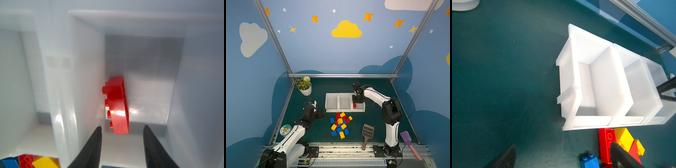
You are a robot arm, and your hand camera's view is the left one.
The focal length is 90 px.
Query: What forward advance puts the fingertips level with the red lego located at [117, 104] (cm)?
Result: 2.3 cm
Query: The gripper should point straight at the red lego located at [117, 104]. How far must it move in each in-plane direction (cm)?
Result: Left: 0.2 cm, then up: 1.4 cm
